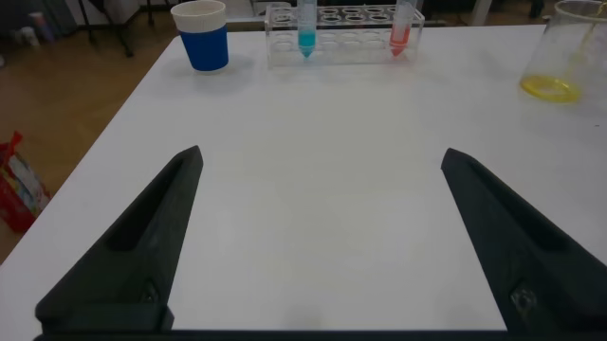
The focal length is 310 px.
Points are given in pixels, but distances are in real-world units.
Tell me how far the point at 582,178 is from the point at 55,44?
10.869 feet

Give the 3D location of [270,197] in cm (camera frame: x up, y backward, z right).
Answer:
(-2.7, -29.8, -2.7)

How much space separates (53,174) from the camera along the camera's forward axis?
137.4 centimetres

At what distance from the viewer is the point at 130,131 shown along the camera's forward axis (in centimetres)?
37.9

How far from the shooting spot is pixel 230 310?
8.75 inches

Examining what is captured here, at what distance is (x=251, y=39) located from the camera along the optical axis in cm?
58.1

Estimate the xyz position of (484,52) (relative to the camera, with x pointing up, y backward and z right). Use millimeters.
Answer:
(203, -526, 322)

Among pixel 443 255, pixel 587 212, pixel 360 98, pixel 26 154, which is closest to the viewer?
pixel 443 255

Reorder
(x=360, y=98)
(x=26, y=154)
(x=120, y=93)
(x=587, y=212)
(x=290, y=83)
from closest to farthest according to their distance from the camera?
(x=587, y=212)
(x=360, y=98)
(x=290, y=83)
(x=26, y=154)
(x=120, y=93)

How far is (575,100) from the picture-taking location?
1.343ft

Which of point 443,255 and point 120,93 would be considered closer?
point 443,255

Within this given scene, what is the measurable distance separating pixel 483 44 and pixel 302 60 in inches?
13.25

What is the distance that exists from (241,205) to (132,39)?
9.357 ft

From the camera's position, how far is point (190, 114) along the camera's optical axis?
1.322ft

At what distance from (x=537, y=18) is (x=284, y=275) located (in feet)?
11.752

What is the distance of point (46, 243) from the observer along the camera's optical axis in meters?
0.265

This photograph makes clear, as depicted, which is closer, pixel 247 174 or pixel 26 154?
pixel 247 174

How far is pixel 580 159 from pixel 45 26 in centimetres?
337.5

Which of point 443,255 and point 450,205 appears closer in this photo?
point 443,255

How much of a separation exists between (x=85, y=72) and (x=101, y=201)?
2332mm

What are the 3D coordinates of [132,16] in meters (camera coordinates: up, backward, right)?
(1.486, -2.943, -1.611)

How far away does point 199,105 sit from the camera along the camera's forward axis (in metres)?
0.418

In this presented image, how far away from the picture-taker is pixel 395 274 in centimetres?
24.0
